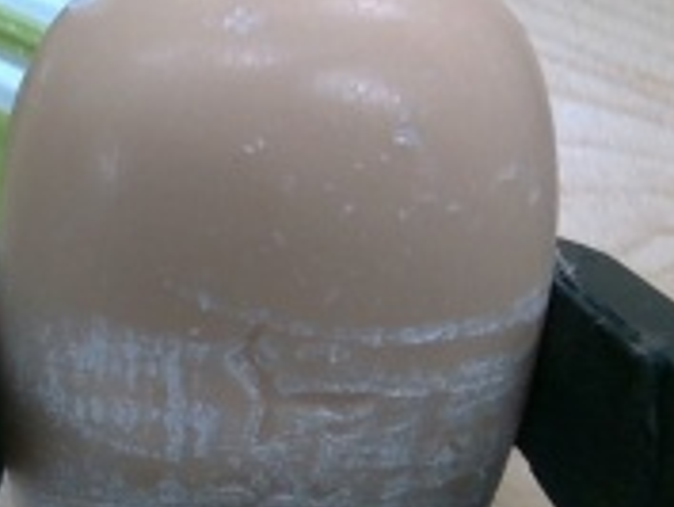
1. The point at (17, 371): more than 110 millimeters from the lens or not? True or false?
False.
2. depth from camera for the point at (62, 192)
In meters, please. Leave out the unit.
0.072
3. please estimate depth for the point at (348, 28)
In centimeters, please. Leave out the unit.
7.1
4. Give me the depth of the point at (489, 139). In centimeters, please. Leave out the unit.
7.7
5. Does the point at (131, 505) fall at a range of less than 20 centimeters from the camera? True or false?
True.
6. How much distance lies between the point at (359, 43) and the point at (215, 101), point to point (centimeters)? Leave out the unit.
1.3
